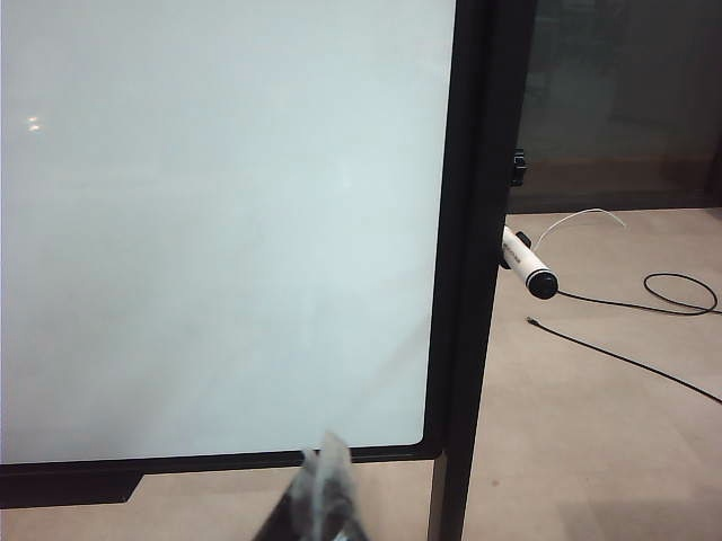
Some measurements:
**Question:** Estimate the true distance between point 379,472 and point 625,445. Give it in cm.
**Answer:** ~60.4 cm

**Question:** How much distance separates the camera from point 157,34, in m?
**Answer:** ~0.255 m

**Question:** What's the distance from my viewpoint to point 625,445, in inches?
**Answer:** ~49.5 in

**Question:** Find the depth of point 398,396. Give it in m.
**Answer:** ~0.369 m

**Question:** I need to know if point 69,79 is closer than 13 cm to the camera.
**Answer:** no

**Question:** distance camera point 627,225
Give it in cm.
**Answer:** ~244.1 cm

